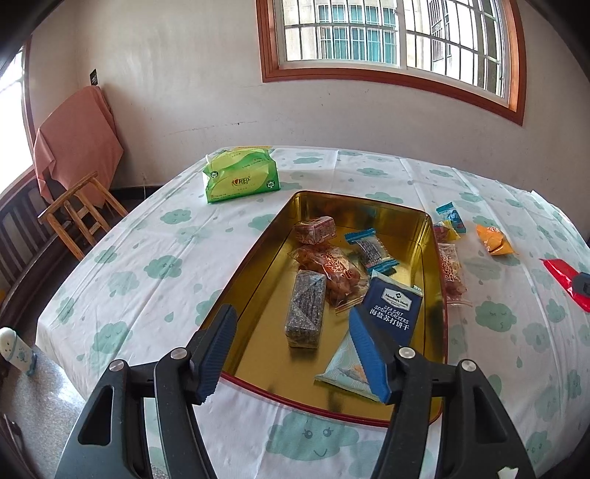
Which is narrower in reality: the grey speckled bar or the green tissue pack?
The grey speckled bar.
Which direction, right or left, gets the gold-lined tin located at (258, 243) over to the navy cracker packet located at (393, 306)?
Right.
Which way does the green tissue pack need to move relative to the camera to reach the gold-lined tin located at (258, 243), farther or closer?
Closer.
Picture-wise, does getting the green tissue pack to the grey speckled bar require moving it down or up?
Down.
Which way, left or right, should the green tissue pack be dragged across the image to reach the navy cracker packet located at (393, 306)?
Right.
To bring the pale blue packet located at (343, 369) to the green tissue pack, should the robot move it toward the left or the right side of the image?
Left.
